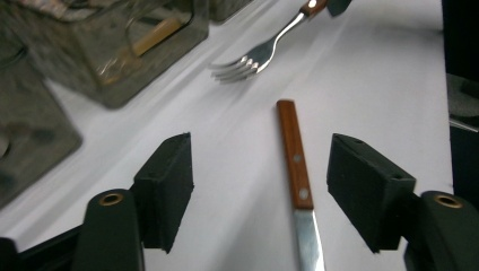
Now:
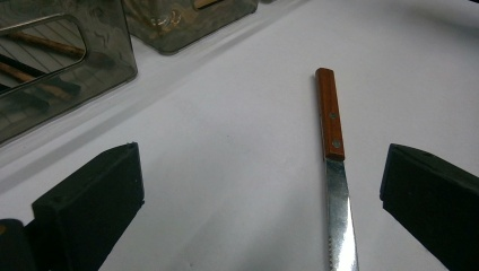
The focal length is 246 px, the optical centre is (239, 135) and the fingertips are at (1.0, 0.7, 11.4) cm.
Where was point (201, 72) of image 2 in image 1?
[155, 124]
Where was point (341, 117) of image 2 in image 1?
[307, 154]
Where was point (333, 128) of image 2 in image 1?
[299, 174]
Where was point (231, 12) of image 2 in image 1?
[180, 46]
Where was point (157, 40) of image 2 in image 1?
[100, 94]
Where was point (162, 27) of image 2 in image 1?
[102, 78]
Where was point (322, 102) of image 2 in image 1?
[285, 141]
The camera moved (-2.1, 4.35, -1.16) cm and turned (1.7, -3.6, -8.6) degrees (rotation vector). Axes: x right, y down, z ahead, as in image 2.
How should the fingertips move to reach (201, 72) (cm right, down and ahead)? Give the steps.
Match in image 1: (155, 124)
Lens distortion: small
With the camera's turn undone = (155, 124) rotated by (-1.7, 3.6, 8.6) degrees = (174, 120)
Shift in y = 120 − 72 = 48 px
Pixels from centre = 120 − 135 = -15 px
Depth = (focal length × move down − pixels from centre × move ahead) / shift = (246 × 4.35 − (-15) × (-1.16)) / 48 = (1070.1 − 17.4) / 48 = 1052.7 / 48 = 21.9 cm
Right of the camera = (x − centre x) × depth / focal length = (201 − 239) × 21.9 / 246 = -3.4 cm
Down from the camera = (y − centre y) × depth / focal length = (72 − 135) × 21.9 / 246 = -5.6 cm
From the fingertips = (right, down, depth) − fingertips = (-3.4, -5.6, 21.9) − (1.0, 0.7, 11.4) = (-4.4, -6.3, 10.5) cm
Between the fingers? no
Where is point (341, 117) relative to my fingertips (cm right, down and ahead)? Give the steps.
Match in image 1: (307, 154)
Lens distortion: small
With the camera's turn undone = (307, 154) rotated by (-1.7, 3.6, 8.6) degrees = (320, 173)
Shift in y = 173 − 117 = 56 px
Pixels from centre = 173 − 135 = 38 px
Depth = (focal length × move down − pixels from centre × move ahead) / shift = (246 × 4.35 − 38 × (-1.16)) / 56 = (1070.1 − (-44.08)) / 56 = 1114.18 / 56 = 19.9 cm
Right of the camera = (x − centre x) × depth / focal length = (341 − 239) × 19.9 / 246 = 8.3 cm
Down from the camera = (y − centre y) × depth / focal length = (117 − 135) × 19.9 / 246 = -1.5 cm
From the fingertips = (right, down, depth) − fingertips = (8.3, -1.5, 19.9) − (1.0, 0.7, 11.4) = (7.3, -2.2, 8.5) cm
Between the fingers? no
